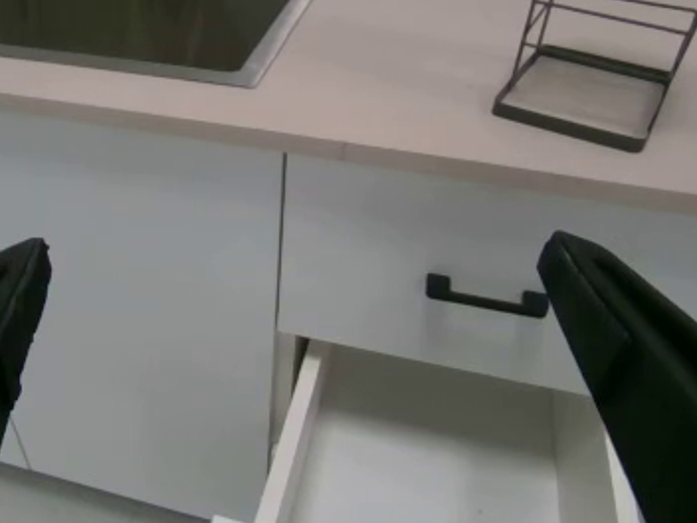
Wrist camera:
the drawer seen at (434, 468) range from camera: 771 mm
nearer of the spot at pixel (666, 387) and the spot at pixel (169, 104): The spot at pixel (666, 387)
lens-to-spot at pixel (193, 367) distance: 717 mm
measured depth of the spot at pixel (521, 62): 660 mm
